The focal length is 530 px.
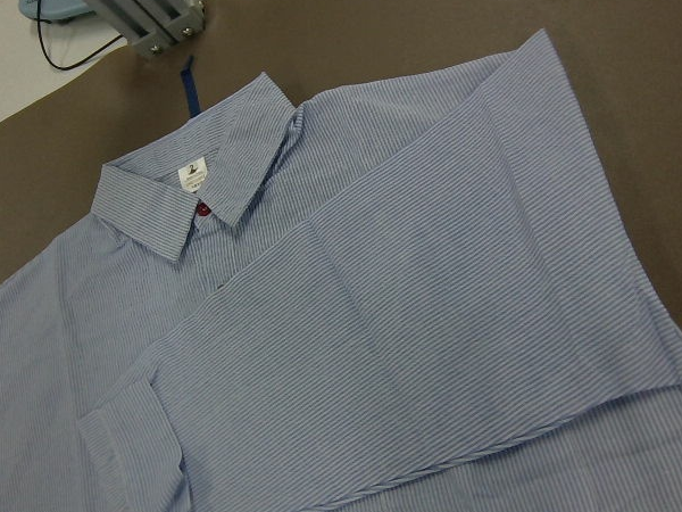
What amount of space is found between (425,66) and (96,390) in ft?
1.142

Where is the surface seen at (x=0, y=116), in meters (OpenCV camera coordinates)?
(-0.455, -0.186, 0.703)

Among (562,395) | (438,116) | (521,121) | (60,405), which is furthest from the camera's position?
(60,405)

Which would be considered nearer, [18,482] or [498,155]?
[498,155]

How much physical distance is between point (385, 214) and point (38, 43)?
0.625 meters

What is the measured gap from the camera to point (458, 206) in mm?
339

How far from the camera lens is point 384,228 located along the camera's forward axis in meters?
0.352

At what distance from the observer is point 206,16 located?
1.509 feet

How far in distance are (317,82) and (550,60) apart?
0.170 meters

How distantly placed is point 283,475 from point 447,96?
276 mm

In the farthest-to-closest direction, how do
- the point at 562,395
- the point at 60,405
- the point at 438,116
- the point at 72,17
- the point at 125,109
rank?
1. the point at 72,17
2. the point at 125,109
3. the point at 60,405
4. the point at 438,116
5. the point at 562,395

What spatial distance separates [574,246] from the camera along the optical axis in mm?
300

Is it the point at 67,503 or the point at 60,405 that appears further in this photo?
the point at 60,405

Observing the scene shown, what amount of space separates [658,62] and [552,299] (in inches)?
6.43

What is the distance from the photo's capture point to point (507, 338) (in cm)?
30.6

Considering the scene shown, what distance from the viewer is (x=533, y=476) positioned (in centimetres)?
27.8

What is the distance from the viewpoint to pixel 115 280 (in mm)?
427

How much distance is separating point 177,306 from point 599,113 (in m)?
0.319

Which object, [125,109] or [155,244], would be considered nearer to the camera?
[155,244]

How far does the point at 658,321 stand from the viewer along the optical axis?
0.277 meters

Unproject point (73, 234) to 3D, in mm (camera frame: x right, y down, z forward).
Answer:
(-229, -18, 451)

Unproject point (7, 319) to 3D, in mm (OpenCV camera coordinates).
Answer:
(-288, 55, 455)

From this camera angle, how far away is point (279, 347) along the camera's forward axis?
0.358 m
